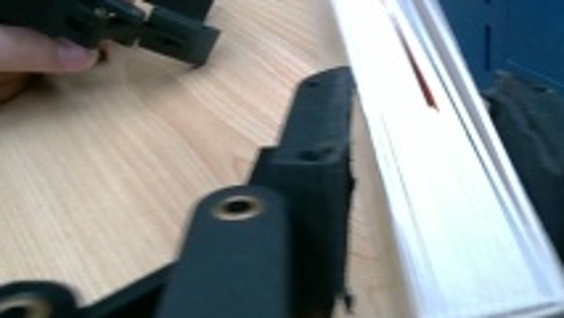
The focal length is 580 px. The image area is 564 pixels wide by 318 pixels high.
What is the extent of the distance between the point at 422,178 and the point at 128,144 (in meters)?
0.242

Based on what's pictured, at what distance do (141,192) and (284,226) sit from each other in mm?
216

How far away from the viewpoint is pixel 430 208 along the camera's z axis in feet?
0.259

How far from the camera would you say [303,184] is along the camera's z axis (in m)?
0.078

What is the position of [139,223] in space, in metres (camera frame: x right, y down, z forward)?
(-0.059, 0.027, 0.264)

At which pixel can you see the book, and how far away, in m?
[438,168], 0.084 m

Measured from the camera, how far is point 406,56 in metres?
0.108

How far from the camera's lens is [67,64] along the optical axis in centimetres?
32.2

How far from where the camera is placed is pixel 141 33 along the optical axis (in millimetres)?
311

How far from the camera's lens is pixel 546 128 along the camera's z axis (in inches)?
3.17

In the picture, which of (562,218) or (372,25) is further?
(372,25)

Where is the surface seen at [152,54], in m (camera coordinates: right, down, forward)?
(-0.077, -0.065, 0.364)

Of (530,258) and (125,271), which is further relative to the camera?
(125,271)

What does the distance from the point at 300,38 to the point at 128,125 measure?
0.352ft

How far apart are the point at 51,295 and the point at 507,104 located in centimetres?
7.0

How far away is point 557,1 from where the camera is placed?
200 millimetres

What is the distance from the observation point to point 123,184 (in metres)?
0.285

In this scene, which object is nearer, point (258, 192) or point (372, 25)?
point (258, 192)
